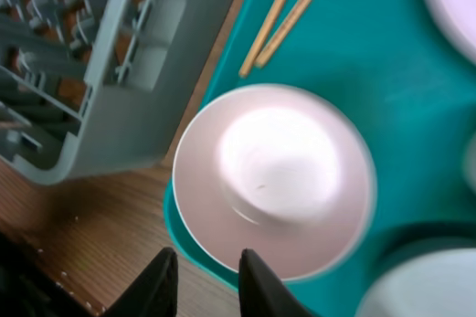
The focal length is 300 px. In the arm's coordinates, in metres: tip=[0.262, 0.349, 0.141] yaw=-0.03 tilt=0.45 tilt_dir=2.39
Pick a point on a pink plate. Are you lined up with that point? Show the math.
Pink plate: at (275, 174)
Spot straight below the gripper: (268, 179)
Error right in the image ≈ 0.005 m
Error up in the image ≈ 0.005 m
Image right, in the arm's axes = (cos(yaw), sin(yaw)) = (cos(-0.03), sin(-0.03)) = (1.000, -0.030)
Image up, in the arm's axes = (-sin(yaw), cos(yaw)) = (0.030, 1.000)
Move = error right × image right + error up × image up = 0.005 × (1.000, -0.030) + 0.005 × (0.030, 1.000) = (0.005, 0.005) m
Goal = tip + move = (0.262, 0.349) + (0.005, 0.005) = (0.267, 0.354) m
Distance to move = √(0.005² + 0.005²) = 0.007 m
Lined up (within 0.02 m)? 0.007 < 0.02, so yes
